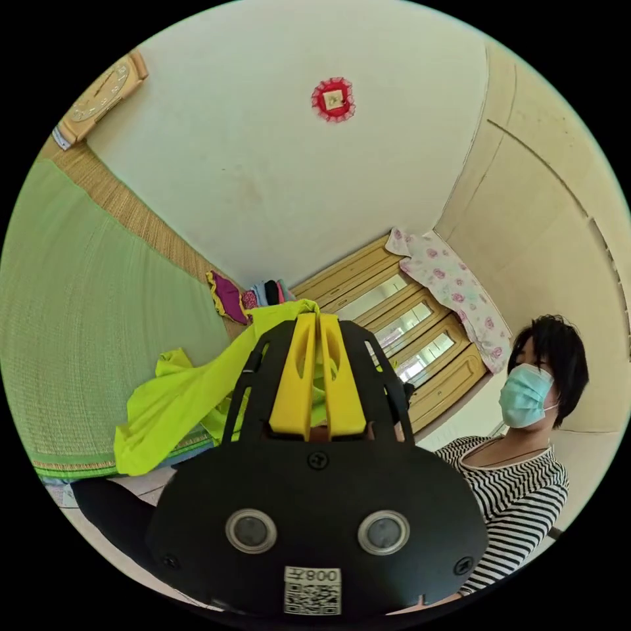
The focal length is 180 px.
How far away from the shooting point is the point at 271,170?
931 millimetres

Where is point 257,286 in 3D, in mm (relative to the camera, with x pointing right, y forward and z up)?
(-555, 1621, 326)

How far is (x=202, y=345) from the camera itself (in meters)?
0.772

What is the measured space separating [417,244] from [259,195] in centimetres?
221.7

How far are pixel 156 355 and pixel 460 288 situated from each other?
2877 millimetres

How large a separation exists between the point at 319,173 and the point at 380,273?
1.360 metres

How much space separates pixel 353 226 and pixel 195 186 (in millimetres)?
1565

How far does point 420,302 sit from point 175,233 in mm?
2445

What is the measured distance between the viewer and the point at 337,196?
1388mm

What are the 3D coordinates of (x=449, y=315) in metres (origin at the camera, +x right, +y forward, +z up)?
(1.581, 1.927, 0.084)

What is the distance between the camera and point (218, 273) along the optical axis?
1.378m

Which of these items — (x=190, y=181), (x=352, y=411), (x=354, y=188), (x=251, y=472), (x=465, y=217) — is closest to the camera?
(x=251, y=472)

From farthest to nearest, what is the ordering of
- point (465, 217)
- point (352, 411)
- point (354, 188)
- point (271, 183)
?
1. point (465, 217)
2. point (354, 188)
3. point (271, 183)
4. point (352, 411)

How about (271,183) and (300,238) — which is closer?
(271,183)

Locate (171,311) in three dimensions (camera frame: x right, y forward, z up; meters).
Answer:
(-0.646, 0.661, 0.048)

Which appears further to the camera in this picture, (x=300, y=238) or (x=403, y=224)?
(x=403, y=224)

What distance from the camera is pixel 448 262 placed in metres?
2.163

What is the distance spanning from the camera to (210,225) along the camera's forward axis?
104.2 cm

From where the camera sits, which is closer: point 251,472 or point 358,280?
point 251,472

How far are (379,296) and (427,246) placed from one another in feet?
3.948

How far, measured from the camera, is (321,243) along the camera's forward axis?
1.847m

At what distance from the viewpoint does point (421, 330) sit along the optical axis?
75.86 inches

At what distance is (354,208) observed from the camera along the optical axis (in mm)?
1609
